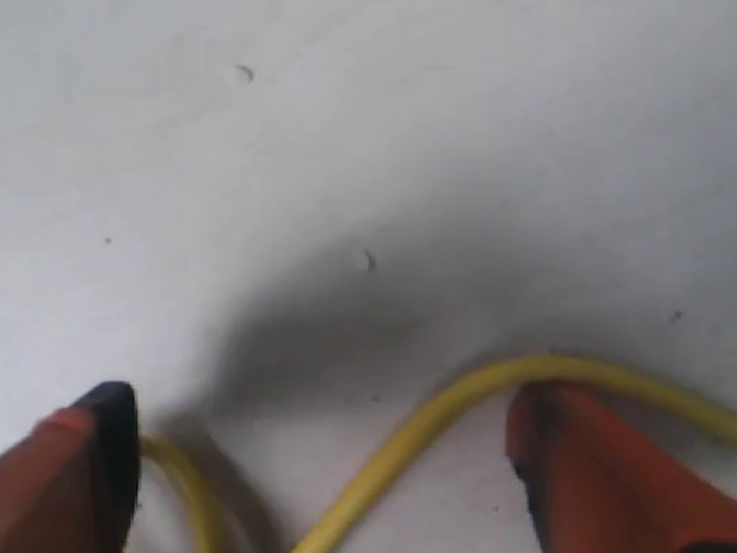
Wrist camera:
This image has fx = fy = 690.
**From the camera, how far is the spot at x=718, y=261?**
12.3cm, roughly.

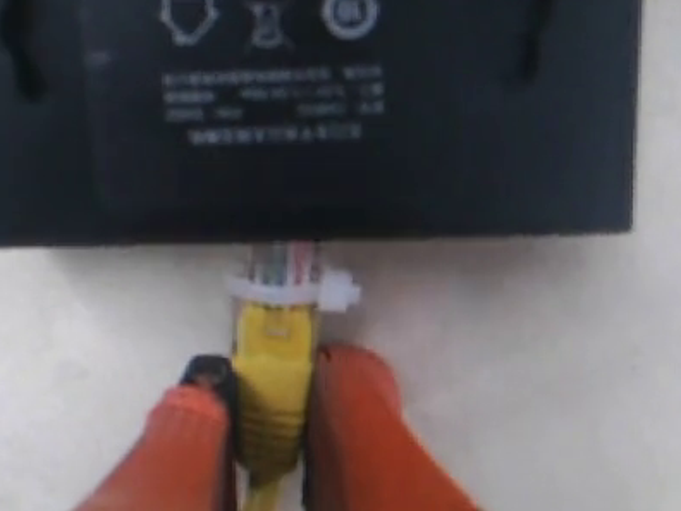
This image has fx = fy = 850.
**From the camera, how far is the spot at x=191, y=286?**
13.1cm, roughly.

